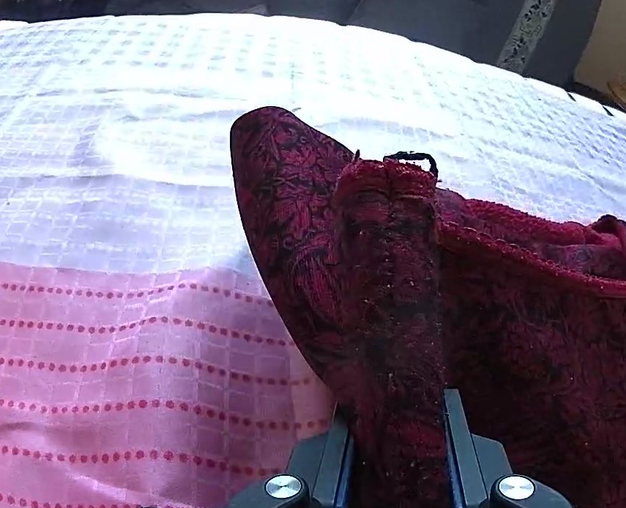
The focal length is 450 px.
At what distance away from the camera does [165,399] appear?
160 mm

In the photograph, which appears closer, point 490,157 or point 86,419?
point 86,419

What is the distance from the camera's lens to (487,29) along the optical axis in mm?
1192

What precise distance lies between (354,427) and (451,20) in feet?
4.150

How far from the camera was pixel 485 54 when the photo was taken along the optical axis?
1.243m

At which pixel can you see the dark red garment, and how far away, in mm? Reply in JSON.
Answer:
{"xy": [578, 359], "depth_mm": 152}

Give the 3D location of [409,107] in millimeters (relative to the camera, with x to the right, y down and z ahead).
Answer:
(87, -139, 404)

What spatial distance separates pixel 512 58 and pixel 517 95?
92.9cm

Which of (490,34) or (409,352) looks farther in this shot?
(490,34)

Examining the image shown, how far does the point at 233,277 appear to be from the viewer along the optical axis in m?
0.215

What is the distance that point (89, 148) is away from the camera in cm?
27.0

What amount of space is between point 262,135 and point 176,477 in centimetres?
13.0

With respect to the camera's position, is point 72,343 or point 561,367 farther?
point 72,343

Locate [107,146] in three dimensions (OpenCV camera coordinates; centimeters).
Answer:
(-13.9, -7.2, 27.5)

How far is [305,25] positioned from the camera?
0.515m

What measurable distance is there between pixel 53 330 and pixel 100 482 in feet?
0.243

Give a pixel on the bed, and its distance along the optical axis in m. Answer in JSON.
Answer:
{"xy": [29, 301], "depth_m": 0.185}

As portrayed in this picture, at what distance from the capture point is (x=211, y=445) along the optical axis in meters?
0.155

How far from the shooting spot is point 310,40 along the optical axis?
1.556 ft
